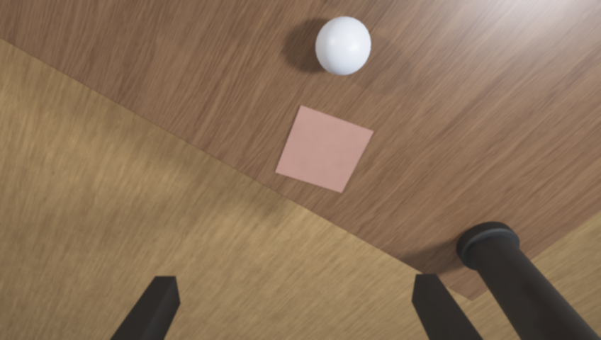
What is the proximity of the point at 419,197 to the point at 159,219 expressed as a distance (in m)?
1.201

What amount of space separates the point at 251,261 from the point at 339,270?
16.98 inches

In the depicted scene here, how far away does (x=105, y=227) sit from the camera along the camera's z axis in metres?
1.353

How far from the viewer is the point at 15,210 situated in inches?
51.16

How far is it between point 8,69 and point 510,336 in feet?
8.818

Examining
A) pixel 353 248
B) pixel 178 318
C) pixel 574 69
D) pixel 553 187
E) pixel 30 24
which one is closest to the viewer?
pixel 30 24

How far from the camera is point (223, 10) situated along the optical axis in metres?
0.328

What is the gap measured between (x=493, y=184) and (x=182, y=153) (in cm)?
104.6

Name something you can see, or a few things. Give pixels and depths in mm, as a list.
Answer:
- tile (322,149): 408 mm
- ball (343,45): 296 mm

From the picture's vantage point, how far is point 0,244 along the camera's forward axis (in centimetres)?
138.6

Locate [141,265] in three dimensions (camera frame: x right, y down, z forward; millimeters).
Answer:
(-758, 458, 1472)

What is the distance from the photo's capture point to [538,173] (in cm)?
43.7

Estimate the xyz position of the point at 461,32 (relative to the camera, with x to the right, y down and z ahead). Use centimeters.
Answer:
(17.9, -15.4, 34.4)

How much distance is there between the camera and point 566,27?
345 millimetres

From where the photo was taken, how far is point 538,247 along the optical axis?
1.665 ft

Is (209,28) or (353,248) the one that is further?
(353,248)

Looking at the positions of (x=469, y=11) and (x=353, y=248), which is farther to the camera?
(x=353, y=248)

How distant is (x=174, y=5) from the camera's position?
1.066 feet
